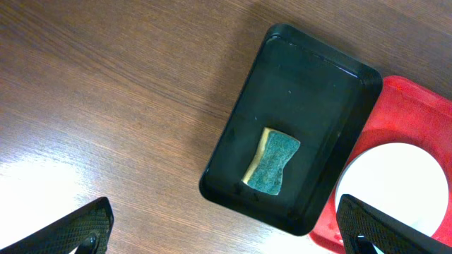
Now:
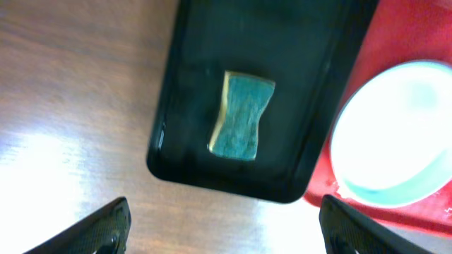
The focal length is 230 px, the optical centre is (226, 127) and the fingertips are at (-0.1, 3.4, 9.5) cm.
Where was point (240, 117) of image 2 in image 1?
[272, 162]
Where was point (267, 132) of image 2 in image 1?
[289, 177]
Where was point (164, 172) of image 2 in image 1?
[207, 194]
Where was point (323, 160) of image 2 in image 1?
[328, 207]
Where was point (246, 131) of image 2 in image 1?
[274, 173]
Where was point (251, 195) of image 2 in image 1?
[271, 223]
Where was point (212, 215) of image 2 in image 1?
[232, 239]
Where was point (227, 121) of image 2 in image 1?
[262, 163]
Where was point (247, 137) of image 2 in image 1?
[274, 178]
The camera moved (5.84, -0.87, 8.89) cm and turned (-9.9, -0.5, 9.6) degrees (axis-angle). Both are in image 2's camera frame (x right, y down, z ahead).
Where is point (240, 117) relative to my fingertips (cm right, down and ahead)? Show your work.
Match in image 1: (272, 162)
Lens distortion: small
Without the rotation = (272, 162) rotated by (9.9, 0.5, -9.6) degrees = (276, 114)
Parallax in x = 276 - 240 = 36 px
Pixels from centre = 276 - 226 = 50 px
Depth = (focal length · move right - pixels from centre · move ahead) / parallax = (230 · 5.84 - 50 · 8.89) / 36 = (1343.2 - 444.5) / 36 = 898.7 / 36 = 25.0 cm
Right of the camera = (x - centre x) · depth / focal length = (240 - 226) · 25.0 / 230 = 1.5 cm
Down from the camera = (y - centre y) · depth / focal length = (117 - 127) · 25.0 / 230 = -1.1 cm
From the fingertips = (right, down, depth) - fingertips = (1.5, -1.1, 25.0) - (-0.1, 3.4, 9.5) = (1.6, -4.5, 15.5) cm
Between the fingers? no
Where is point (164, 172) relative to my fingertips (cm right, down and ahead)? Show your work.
Match in image 1: (207, 194)
Lens distortion: small
Without the rotation = (207, 194) rotated by (9.9, 0.5, -9.6) degrees = (217, 155)
Parallax in x = 217 - 164 = 53 px
Pixels from centre = 217 - 226 = -9 px
Depth = (focal length · move right - pixels from centre · move ahead) / parallax = (230 · 5.84 - (-9) · 8.89) / 53 = (1343.2 - (-80.01)) / 53 = 1423.21 / 53 = 26.9 cm
Right of the camera = (x - centre x) · depth / focal length = (164 - 226) · 26.9 / 230 = -7.3 cm
Down from the camera = (y - centre y) · depth / focal length = (172 - 127) · 26.9 / 230 = 5.3 cm
From the fingertips = (right, down, depth) - fingertips = (-7.3, 5.3, 26.9) - (-0.1, 3.4, 9.5) = (-7.2, 1.9, 17.4) cm
Between the fingers? no
